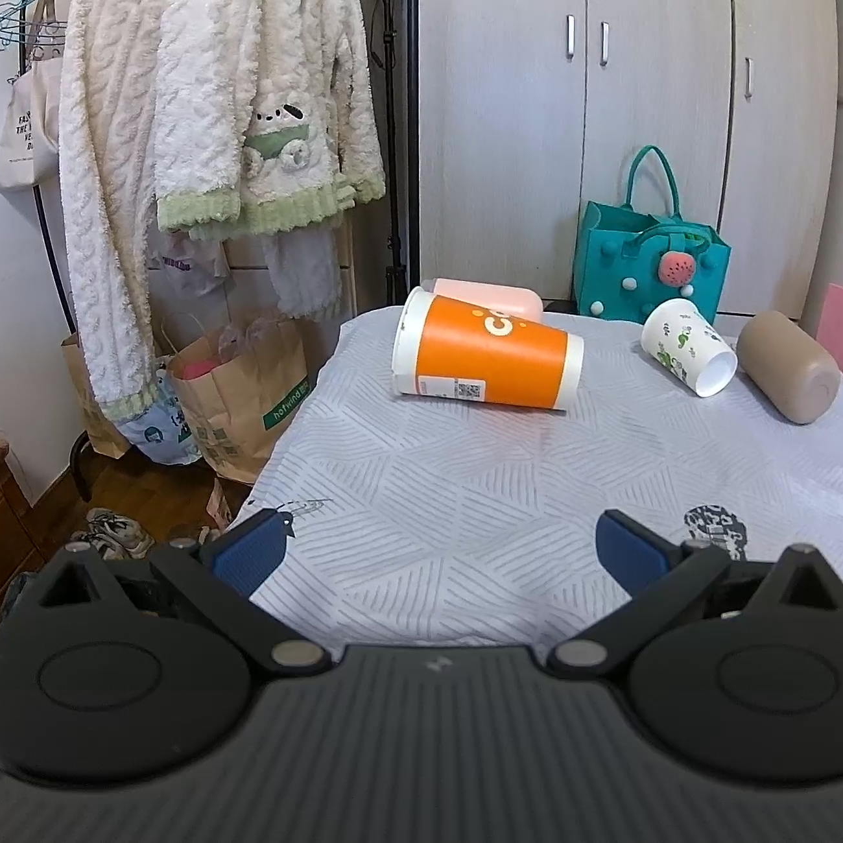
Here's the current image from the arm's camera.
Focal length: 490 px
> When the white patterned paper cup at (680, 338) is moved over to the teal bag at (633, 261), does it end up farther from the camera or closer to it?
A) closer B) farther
B
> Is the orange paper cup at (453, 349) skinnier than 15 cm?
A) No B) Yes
B
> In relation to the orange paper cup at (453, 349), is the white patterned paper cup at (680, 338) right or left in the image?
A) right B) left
A
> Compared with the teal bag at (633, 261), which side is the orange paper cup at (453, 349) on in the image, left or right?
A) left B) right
A
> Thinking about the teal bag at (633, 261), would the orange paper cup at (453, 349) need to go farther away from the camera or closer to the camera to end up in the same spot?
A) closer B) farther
B
